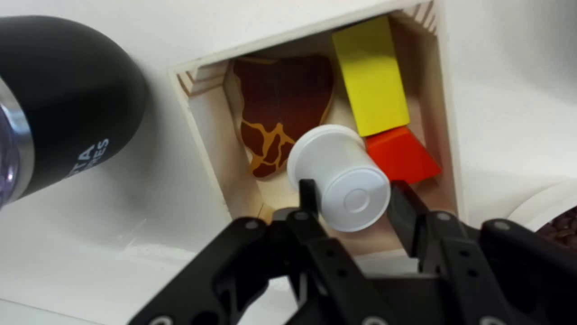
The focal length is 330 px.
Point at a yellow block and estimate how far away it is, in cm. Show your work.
Location: (363, 41)
Edges: (358, 24), (388, 129)
Apparent size = √((388 - 358)² + (129 - 24)²) = 109 px
True size ≈ 6.1 cm
Depth = focal length · true size / apparent size = 330 · 6.1 / 109 = 18.5 cm
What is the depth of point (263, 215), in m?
0.24
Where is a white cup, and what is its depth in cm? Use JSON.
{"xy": [329, 159], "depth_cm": 17.6}
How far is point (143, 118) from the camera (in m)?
0.24
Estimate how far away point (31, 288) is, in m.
0.33
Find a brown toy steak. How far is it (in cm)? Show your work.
Location: (285, 85)
Edges: (242, 118), (328, 108)
Apparent size = √((328 - 242)² + (118 - 108)²) = 87 px
True size ≈ 5.5 cm
Depth = focal length · true size / apparent size = 330 · 5.5 / 87 = 20.9 cm
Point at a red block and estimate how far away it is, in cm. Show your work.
Location: (399, 155)
Edges: (381, 132), (420, 180)
Apparent size = √((420 - 381)² + (180 - 132)²) = 62 px
True size ≈ 3.7 cm
Depth = focal length · true size / apparent size = 330 · 3.7 / 62 = 19.7 cm
